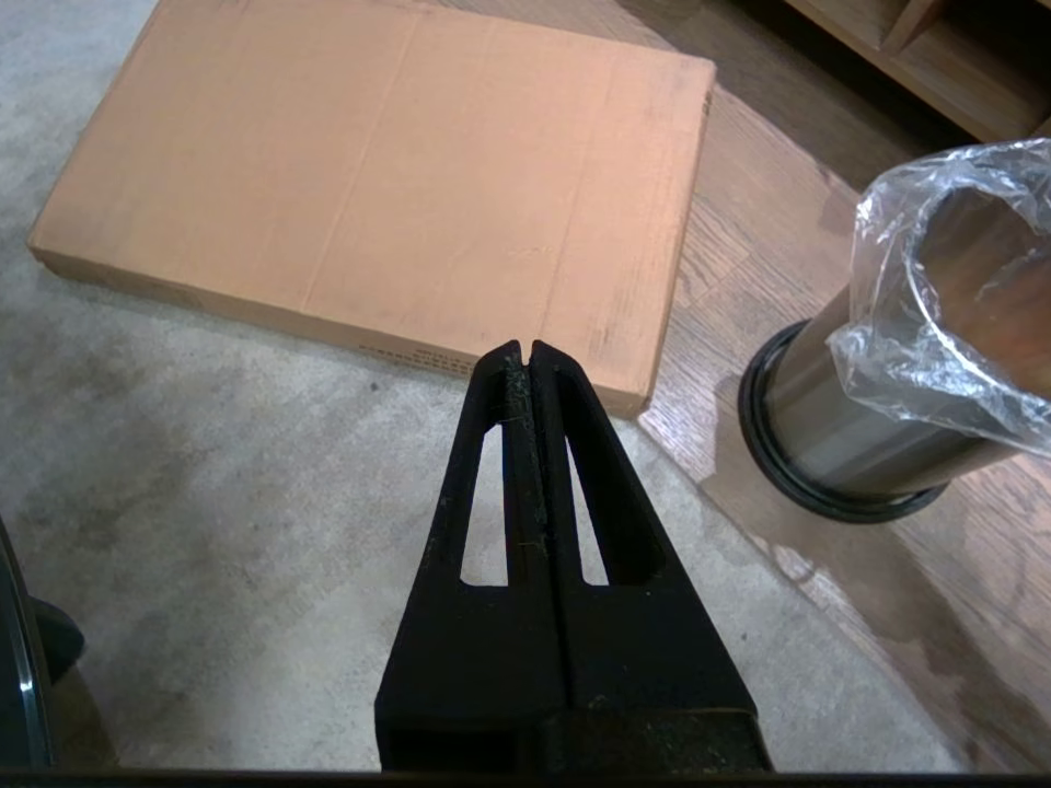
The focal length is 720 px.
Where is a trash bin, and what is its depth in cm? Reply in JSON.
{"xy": [1002, 390], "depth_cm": 44.5}
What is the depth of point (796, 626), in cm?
70.0
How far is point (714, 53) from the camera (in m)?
0.978
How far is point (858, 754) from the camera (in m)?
0.655
